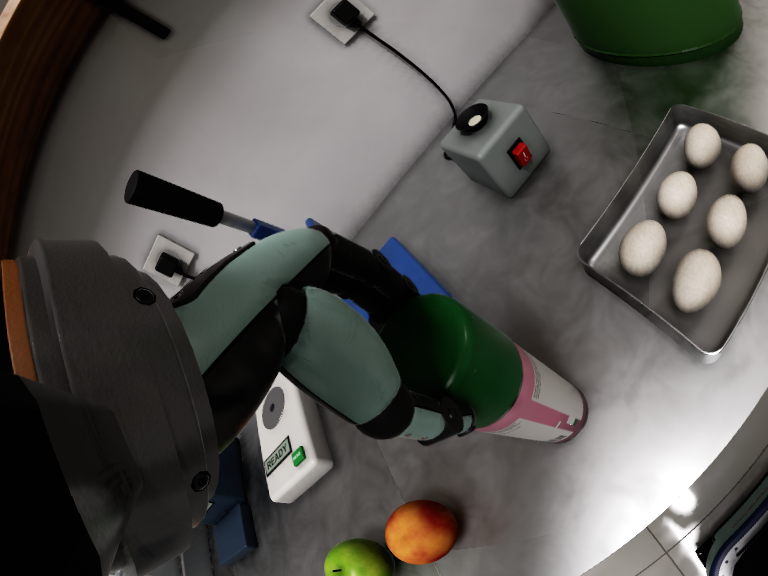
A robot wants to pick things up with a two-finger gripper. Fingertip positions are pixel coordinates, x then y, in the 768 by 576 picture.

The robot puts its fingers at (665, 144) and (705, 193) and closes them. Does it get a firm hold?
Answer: No

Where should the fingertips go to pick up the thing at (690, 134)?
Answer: [[673, 171], [730, 142]]

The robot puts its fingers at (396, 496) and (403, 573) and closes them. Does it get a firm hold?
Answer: No

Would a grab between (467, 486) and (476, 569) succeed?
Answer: No

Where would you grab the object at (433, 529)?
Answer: [[419, 490], [434, 571]]

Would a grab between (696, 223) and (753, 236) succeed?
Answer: Yes

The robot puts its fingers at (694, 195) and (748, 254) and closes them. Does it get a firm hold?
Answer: No

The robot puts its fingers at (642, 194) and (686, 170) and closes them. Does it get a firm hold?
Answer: No

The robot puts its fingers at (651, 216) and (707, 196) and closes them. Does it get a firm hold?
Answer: Yes

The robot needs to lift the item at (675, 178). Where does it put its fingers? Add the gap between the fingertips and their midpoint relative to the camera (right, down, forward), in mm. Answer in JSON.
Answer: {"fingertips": [[648, 219], [707, 188]], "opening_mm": 77, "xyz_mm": [288, -82, 233]}

